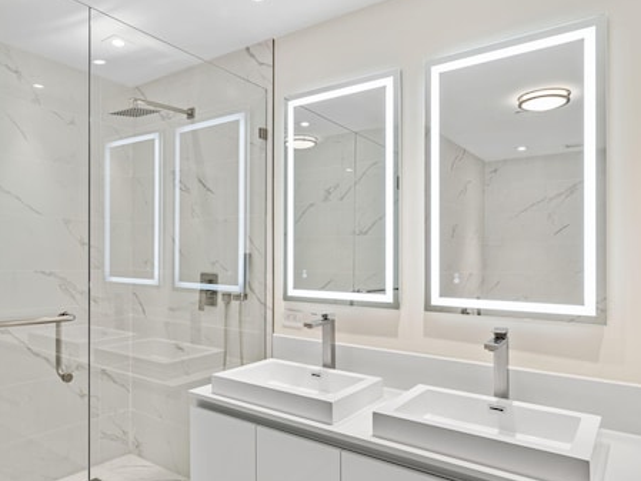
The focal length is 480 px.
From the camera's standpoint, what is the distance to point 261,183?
8.30ft

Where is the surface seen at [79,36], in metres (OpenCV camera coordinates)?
(-0.91, -0.77, 1.76)

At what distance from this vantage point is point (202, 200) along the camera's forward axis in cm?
221

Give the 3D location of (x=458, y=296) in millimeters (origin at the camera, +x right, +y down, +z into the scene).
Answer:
(555, 230, 1990)

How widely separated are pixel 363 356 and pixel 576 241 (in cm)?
94

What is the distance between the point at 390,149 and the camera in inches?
85.6

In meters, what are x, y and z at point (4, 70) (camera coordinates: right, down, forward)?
(-1.12, -0.60, 1.62)

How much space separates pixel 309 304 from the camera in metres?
2.39

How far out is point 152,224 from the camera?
6.43 feet

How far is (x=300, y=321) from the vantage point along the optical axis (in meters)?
2.36

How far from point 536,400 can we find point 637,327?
409 millimetres

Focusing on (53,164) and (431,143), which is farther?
(431,143)

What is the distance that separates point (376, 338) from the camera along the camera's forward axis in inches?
86.0

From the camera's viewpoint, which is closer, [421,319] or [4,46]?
[4,46]

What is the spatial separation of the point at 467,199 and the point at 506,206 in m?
0.15

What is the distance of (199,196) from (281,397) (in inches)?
39.6

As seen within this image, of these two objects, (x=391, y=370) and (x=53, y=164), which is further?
(x=391, y=370)

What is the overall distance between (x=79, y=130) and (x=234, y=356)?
1.25 meters

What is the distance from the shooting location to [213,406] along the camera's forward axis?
1.95m

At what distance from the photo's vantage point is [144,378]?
1928 millimetres

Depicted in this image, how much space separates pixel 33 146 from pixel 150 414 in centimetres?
116
